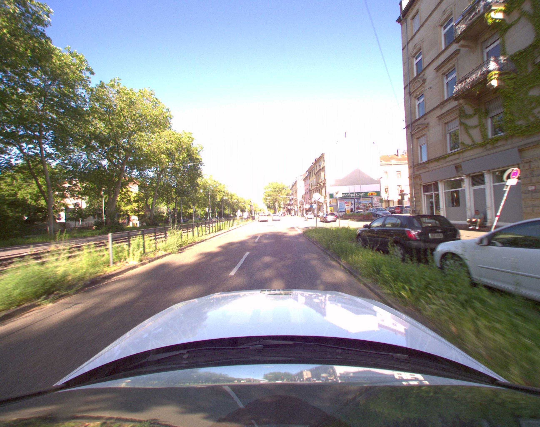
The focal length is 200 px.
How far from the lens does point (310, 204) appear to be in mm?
62710

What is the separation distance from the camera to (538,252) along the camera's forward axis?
2.86 m

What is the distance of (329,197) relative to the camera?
43.4 m

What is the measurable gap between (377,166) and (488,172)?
34.6 metres

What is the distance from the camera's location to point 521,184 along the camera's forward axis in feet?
31.9

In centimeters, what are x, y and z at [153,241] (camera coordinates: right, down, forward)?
(-537, 129, 900)

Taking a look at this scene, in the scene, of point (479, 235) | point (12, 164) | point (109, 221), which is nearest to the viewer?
point (479, 235)

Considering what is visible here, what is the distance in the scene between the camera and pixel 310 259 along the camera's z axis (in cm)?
652

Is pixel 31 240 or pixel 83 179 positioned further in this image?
pixel 83 179

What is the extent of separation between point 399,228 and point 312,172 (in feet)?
176

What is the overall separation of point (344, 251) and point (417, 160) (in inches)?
597

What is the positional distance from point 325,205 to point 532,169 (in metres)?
36.4

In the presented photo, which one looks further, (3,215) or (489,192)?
(3,215)

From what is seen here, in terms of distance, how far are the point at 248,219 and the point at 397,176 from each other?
38.1 m

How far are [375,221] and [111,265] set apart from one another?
877 centimetres

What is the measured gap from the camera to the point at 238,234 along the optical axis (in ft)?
49.8

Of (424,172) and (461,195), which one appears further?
(424,172)

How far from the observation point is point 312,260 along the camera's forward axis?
6.49m

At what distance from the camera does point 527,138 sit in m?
9.40

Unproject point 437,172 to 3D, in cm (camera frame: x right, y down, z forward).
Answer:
(1166, -277, 1437)

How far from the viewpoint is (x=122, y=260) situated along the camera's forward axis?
5.94m

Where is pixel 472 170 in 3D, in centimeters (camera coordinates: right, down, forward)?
(1179, -245, 1199)

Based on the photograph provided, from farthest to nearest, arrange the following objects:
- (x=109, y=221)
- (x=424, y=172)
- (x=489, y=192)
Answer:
(x=109, y=221), (x=424, y=172), (x=489, y=192)
